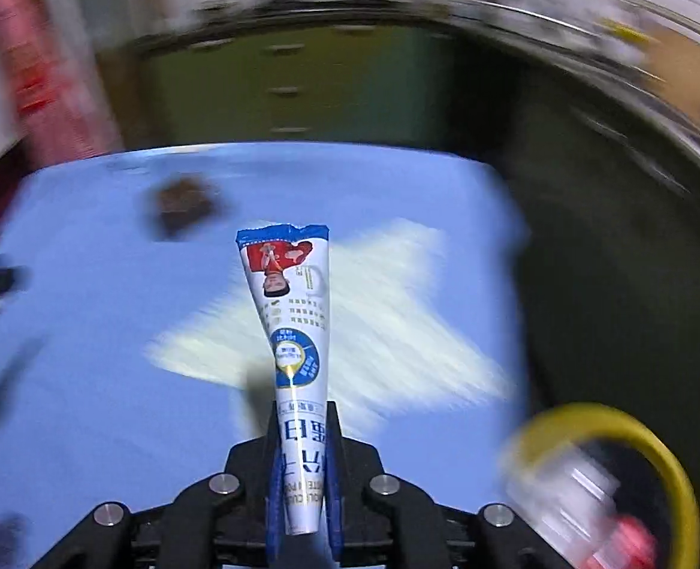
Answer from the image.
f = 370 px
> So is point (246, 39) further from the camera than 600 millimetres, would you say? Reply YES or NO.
YES
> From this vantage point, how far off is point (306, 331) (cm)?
The camera is 12.2 centimetres from point (306, 331).
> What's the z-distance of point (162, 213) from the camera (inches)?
11.7 inches from the camera.
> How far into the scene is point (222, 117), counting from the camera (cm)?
That's 160.9 centimetres.
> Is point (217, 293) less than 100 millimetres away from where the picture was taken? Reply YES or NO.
NO
